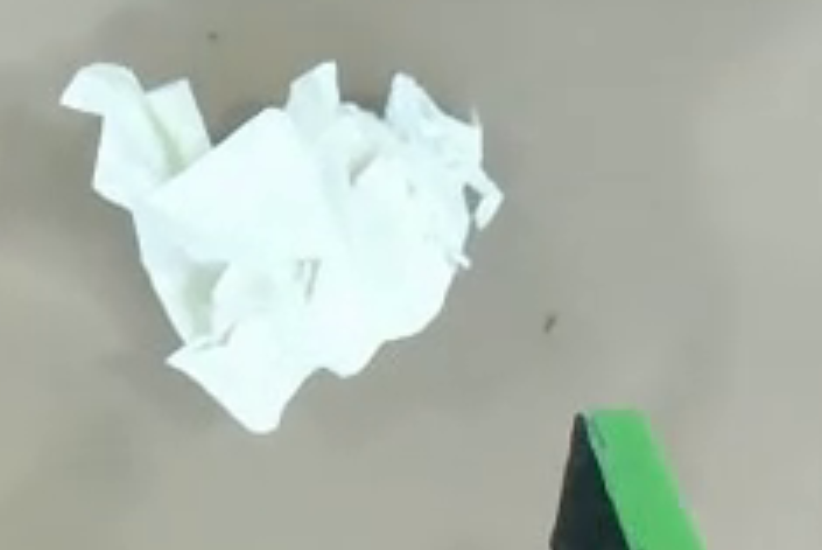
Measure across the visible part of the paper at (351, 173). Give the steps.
Real span ~ 6.4 cm
Endpoints: (145, 263), (470, 122)
Span in the image = sqrt((470 - 145)**2 + (263 - 122)**2) = 354 px
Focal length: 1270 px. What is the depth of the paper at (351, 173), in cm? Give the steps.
Distance from the camera = focal length * real span / span in the image = 1270 * 6.4 / 354 = 23.0 cm
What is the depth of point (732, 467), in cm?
26.1
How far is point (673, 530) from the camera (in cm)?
11.4
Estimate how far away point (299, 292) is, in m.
0.225
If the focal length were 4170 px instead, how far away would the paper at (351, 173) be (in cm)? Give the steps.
Distance from the camera = focal length * real span / span in the image = 4170 * 6.4 / 354 = 75.4 cm
